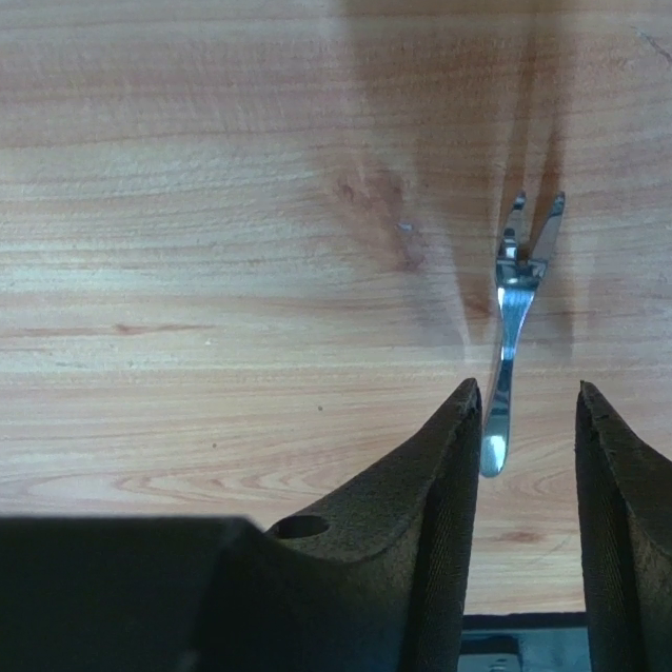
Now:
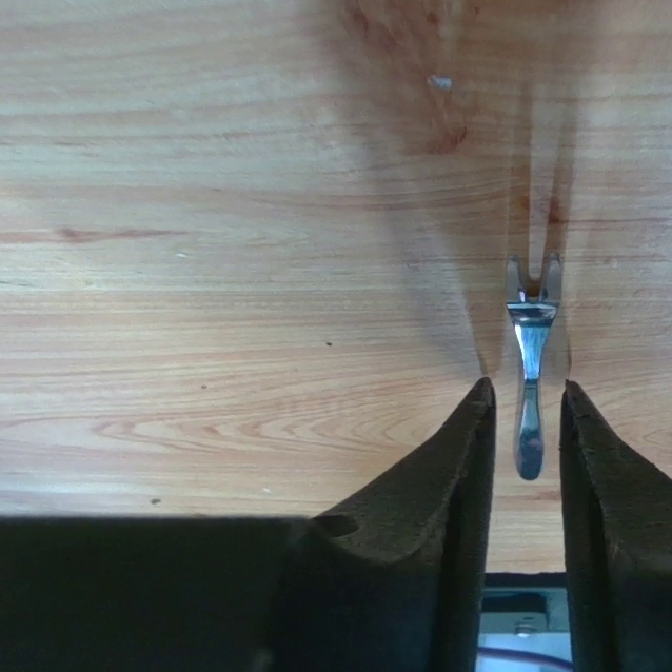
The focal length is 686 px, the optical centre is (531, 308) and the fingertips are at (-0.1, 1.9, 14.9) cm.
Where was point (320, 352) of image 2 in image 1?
[313, 415]
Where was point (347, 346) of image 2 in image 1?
[335, 409]
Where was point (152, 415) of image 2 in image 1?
[167, 470]
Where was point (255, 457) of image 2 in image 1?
[252, 506]
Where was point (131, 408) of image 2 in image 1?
[149, 464]
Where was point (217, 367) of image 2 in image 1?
[227, 428]
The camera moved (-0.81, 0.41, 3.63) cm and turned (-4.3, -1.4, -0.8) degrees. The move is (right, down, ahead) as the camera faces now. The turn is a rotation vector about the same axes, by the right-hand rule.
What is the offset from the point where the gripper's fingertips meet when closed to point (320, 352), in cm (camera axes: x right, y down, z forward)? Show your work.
In image 1: (313, 415)
Lens distortion: small
Corrected for the turn = (313, 415) rotated by (4.3, 1.4, 0.8) degrees = (332, 359)
Parallax in x = 332 - 320 = 12 px
Pixels from centre = 332 - 531 = -199 px
Depth = (focal length * move right - pixels from centre * move ahead) / parallax = (686 * (-0.81) - (-199) * 3.63) / 12 = (-555.66 - (-722.37)) / 12 = 166.71 / 12 = 13.9 cm
Right of the camera = (x - centre x) * depth / focal length = (320 - 531) * 13.9 / 686 = -4.3 cm
Down from the camera = (y - centre y) * depth / focal length = (352 - 308) * 13.9 / 686 = 0.9 cm
From the fingertips = (right, down, depth) - fingertips = (-4.3, 0.9, 13.9) - (-0.1, 1.9, 14.9) = (-4.2, -1.0, -1.0) cm
Between the fingers? maybe
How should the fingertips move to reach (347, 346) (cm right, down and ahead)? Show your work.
In image 1: (335, 409)
Lens distortion: small
Corrected for the turn = (335, 409) rotated by (4.3, 1.4, 0.8) degrees = (353, 354)
Parallax in y = 354 - 346 = 8 px, too small to triangulate
Depth ~ 14.2 cm
Right of the camera = (x - centre x) * depth / focal length = (347 - 531) * 14.2 / 686 = -3.8 cm
Down from the camera = (y - centre y) * depth / focal length = (346 - 308) * 14.2 / 686 = 0.8 cm
From the fingertips = (right, down, depth) - fingertips = (-3.8, 0.8, 14.2) - (-0.1, 1.9, 14.9) = (-3.7, -1.1, -0.7) cm
Between the fingers? maybe
